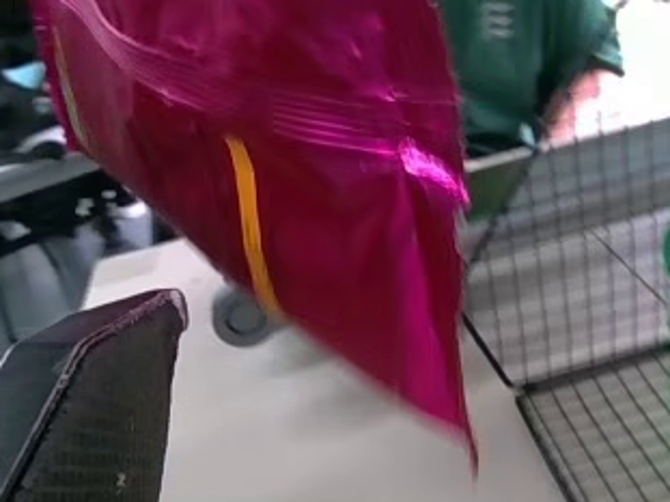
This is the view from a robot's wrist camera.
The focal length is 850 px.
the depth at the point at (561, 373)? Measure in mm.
The depth is 461 mm.
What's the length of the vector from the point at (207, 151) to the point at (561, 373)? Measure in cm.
It comes to 32.2 cm.
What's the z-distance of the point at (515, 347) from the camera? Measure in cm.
Roughly 49.6 cm.
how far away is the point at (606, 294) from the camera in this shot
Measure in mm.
Close to 519 mm.
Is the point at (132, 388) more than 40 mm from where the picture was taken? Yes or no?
Yes
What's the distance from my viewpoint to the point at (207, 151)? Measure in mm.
192 mm, roughly.
